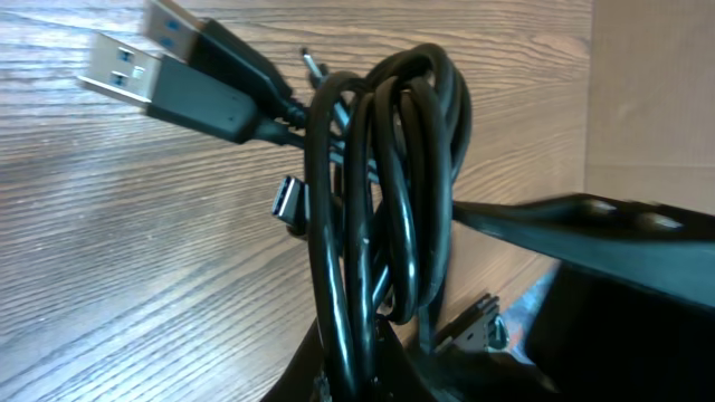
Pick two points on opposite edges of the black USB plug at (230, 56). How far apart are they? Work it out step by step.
Physical span ≈ 1.2 cm
Opposite edges: (216, 78), (241, 40)
Span in pixels = √((241 − 216)² + (78 − 40)²) = 45 px
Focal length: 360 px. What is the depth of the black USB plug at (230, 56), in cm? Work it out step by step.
Depth = focal length × physical span ÷ span in pixels = 360 × 1.2 ÷ 45 = 9.6 cm
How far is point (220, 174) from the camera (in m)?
0.263
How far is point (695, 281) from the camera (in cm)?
9.0
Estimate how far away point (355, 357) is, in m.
0.069
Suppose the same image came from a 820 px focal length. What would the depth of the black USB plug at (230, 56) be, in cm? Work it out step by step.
Depth = focal length × physical span ÷ span in pixels = 820 × 1.2 ÷ 45 = 21.9 cm
